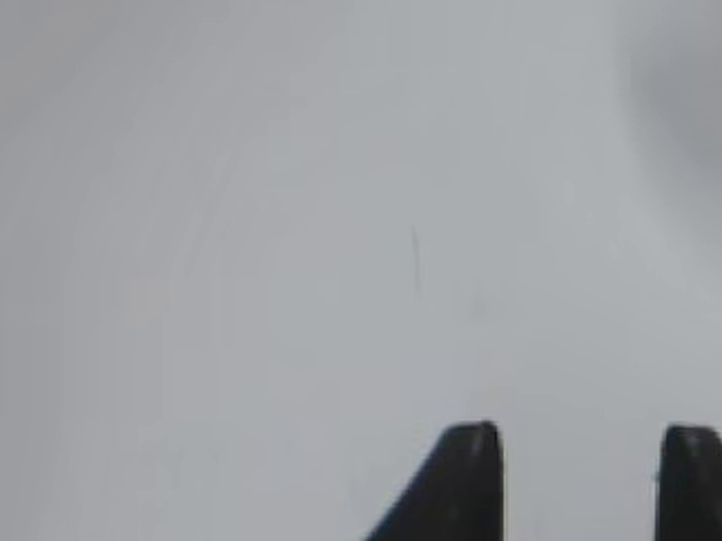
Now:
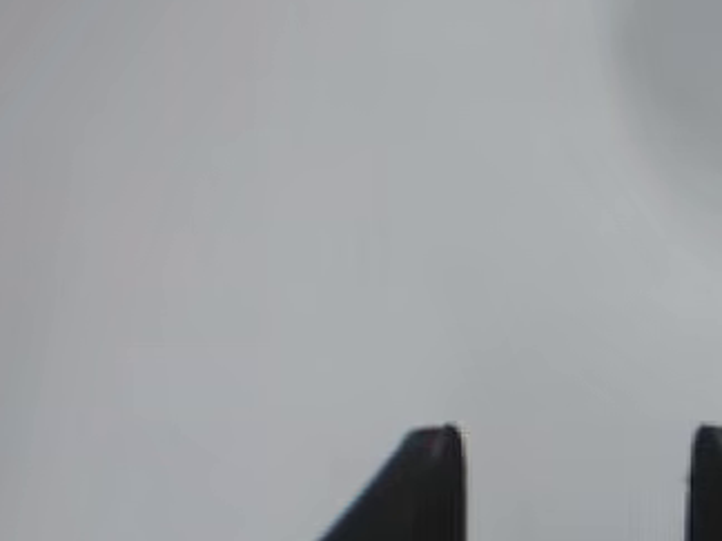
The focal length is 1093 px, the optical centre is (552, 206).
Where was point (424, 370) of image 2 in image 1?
[446, 381]
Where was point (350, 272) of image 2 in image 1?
[378, 289]
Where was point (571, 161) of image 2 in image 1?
[593, 192]
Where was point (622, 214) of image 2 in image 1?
[642, 242]
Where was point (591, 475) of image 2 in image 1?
[606, 484]
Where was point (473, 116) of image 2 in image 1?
[500, 149]
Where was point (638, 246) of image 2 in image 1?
[656, 271]
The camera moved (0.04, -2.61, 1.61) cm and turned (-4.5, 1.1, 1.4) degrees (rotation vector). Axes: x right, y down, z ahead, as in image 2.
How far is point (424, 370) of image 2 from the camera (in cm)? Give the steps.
In image 1: (446, 381)
Lens distortion: small
With the camera's turn undone = (446, 381) rotated by (4.5, -1.1, -1.4) degrees = (429, 297)
Parallax in y = 297 - 370 = -73 px
Pixels from centre = 297 - 206 = 91 px
Depth = (focal length * move down - pixels from centre * move ahead) / parallax = (1093 * (-2.61) - 91 * 1.61) / (-73) = (-2852.73 - 146.51) / (-73) = -2999.24 / (-73) = 41.1 cm
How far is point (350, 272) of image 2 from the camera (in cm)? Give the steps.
In image 1: (378, 289)
Lens distortion: small
With the camera's turn undone = (378, 289) rotated by (4.5, -1.1, -1.4) degrees = (358, 208)
Parallax in y = 208 - 272 = -64 px
Pixels from centre = 208 - 206 = 2 px
Depth = (focal length * move down - pixels from centre * move ahead) / parallax = (1093 * (-2.61) - 2 * 1.61) / (-64) = (-2852.73 - 3.22) / (-64) = -2855.95 / (-64) = 44.6 cm
